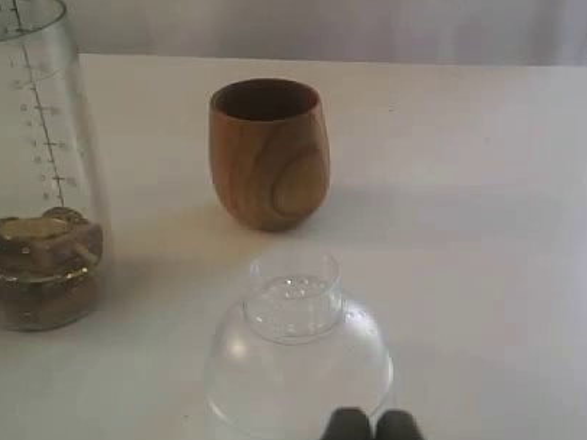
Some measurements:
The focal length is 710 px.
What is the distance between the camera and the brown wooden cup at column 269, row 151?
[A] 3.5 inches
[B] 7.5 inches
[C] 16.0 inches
[C] 16.0 inches
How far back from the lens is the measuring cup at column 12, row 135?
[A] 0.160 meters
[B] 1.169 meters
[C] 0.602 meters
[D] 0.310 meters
[D] 0.310 meters
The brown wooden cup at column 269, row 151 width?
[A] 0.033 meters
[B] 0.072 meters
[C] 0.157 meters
[B] 0.072 meters
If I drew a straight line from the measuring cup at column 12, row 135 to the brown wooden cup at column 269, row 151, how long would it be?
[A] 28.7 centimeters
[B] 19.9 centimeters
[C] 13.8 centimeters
[C] 13.8 centimeters
